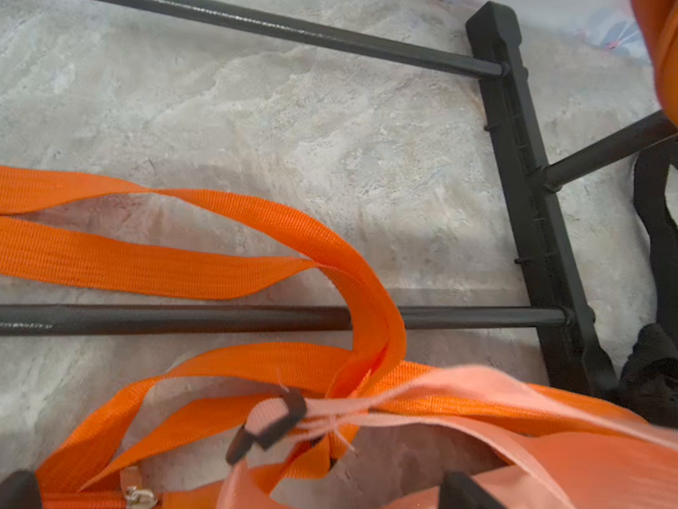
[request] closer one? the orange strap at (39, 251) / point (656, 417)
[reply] The orange strap at (39, 251)
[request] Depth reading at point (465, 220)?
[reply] 32.6 cm
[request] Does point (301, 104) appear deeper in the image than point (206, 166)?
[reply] Yes
